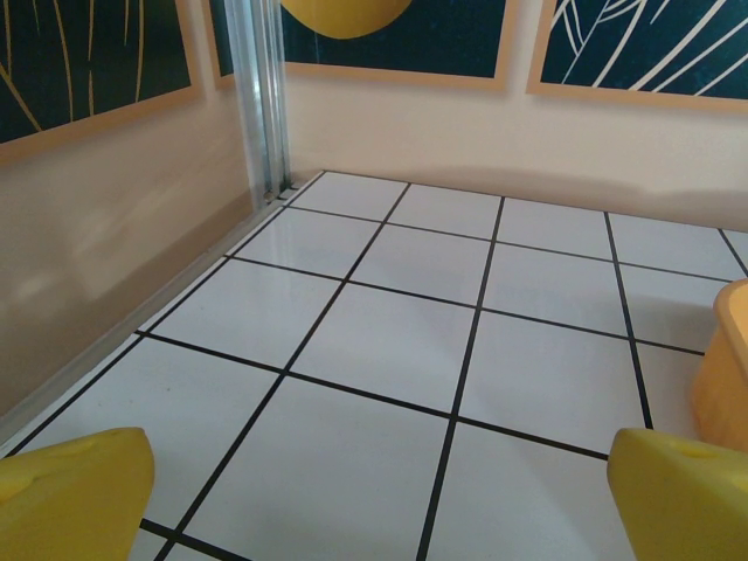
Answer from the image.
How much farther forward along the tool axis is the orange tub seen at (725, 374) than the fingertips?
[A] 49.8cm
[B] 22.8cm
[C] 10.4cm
C
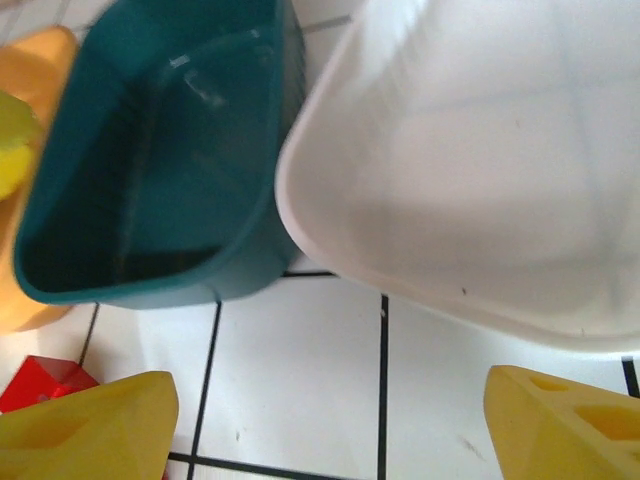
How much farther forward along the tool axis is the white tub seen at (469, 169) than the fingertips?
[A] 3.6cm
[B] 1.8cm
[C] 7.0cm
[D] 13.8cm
D
